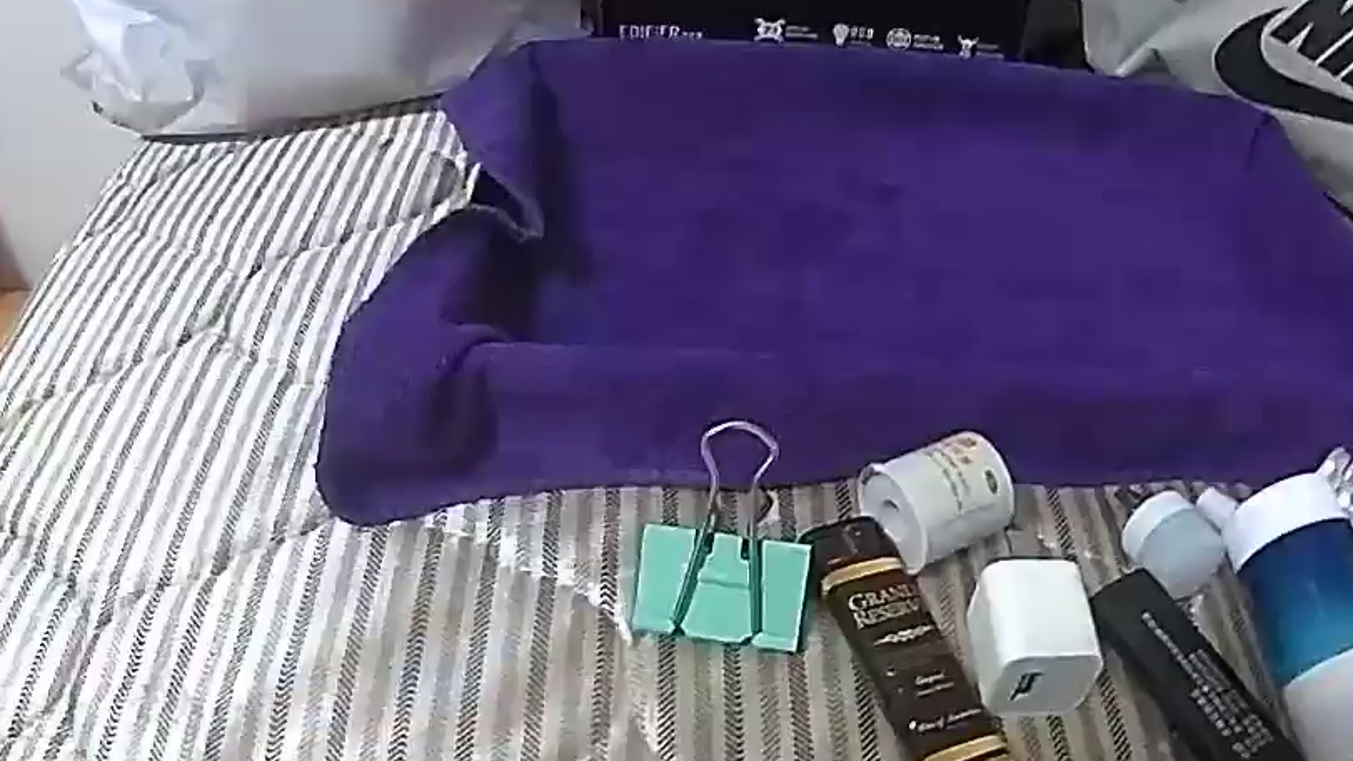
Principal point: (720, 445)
In the camera's frame, with x right, y down, z forward, what is the (x, y, z) position of the blue-and-white cylinder in m?
(0.152, 0.034, 0.215)
How many m is the mint binder clip from the camera along each axis? The axes are x right, y down, z forward; give signed x, y, z.
(0.003, 0.025, 0.249)
Give the 3D coordinates of the black bar relative to the camera origin, in m, with the axis convention x right, y down, z forward.
(0.122, 0.051, 0.231)
